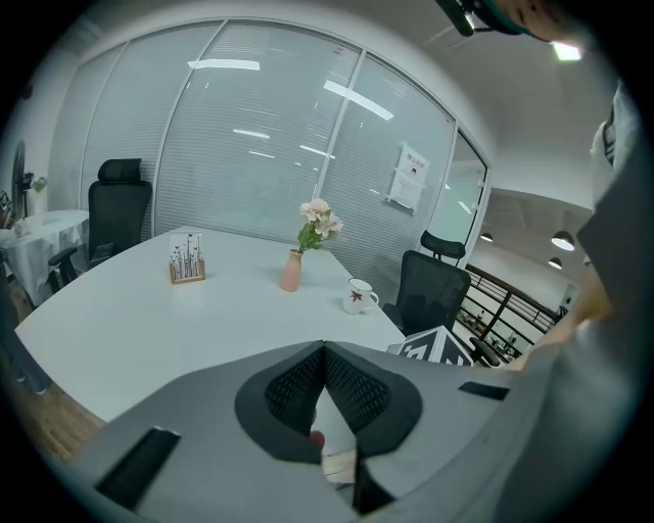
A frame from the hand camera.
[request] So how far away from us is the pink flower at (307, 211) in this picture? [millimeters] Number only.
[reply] 417
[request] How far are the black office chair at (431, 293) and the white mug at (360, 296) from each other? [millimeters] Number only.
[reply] 755
